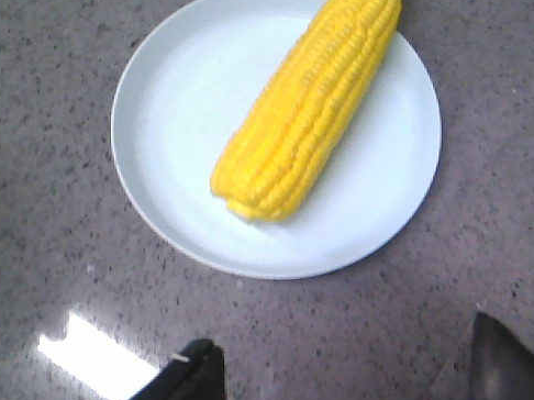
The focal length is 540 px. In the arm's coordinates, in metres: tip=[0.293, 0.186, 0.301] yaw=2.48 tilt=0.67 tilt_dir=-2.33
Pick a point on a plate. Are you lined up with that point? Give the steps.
Plate: pixel (191, 82)
Where the gripper would land if lowered vertically: (328, 391)
Error right in the image ≈ -0.080 m
Error up in the image ≈ 0.178 m
Image right, in the arm's axes = (cos(yaw), sin(yaw)) = (cos(2.48), sin(2.48)) = (-0.789, 0.614)
Image up, in the arm's axes = (-sin(yaw), cos(yaw)) = (-0.614, -0.789)
Move = error right × image right + error up × image up = -0.080 × (-0.789, 0.614) + 0.178 × (-0.614, -0.789) = (-0.046, -0.190) m
Target = tip + move = (0.293, 0.186) + (-0.046, -0.190) = (0.247, -0.004) m
Length of the move = √((-0.046)² + (-0.190)²) = 0.195 m
Lined up (within 0.02 m)? 0.195 ≥ 0.02, so no
